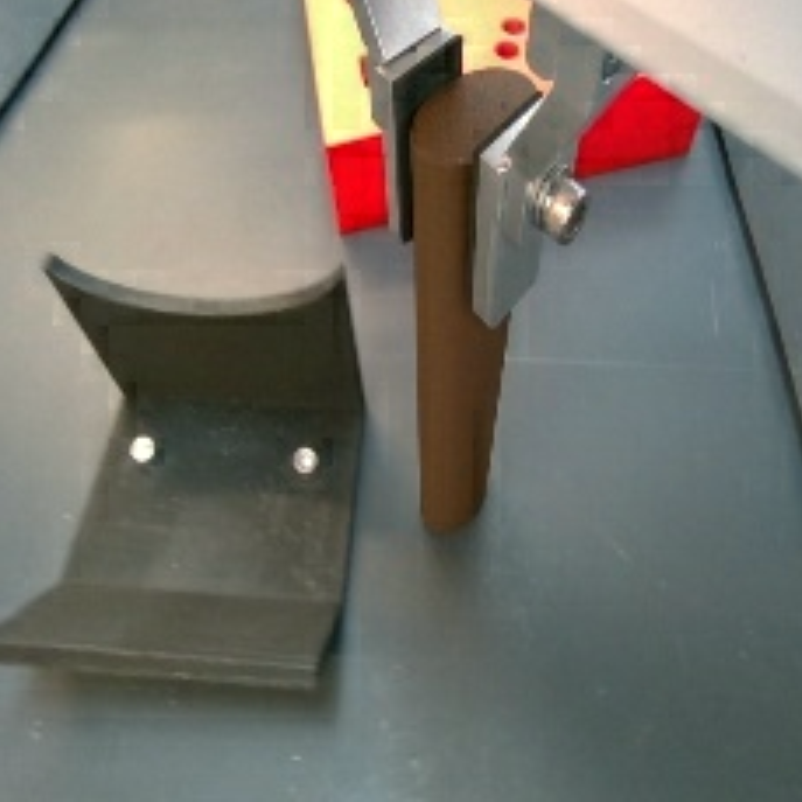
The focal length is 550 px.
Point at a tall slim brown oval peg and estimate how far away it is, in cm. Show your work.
Position in the image: (460, 358)
Opposite edges: (426, 522), (477, 73)
Apparent span = √((477 - 426)² + (522 - 73)²) = 452 px
Physical span ≈ 14.7 cm
Depth = focal length × physical span / apparent span = 550 × 14.7 / 452 = 17.9 cm
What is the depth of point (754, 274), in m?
0.305
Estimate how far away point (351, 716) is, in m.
0.208
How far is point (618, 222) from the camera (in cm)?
32.4
